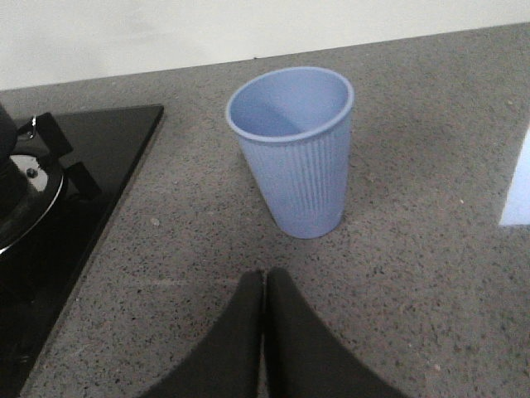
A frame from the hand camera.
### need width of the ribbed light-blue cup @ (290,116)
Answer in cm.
6.9 cm

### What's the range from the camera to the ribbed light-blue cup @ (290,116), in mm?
Estimated at 307 mm.

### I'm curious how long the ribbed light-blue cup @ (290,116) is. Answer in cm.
around 11.7 cm

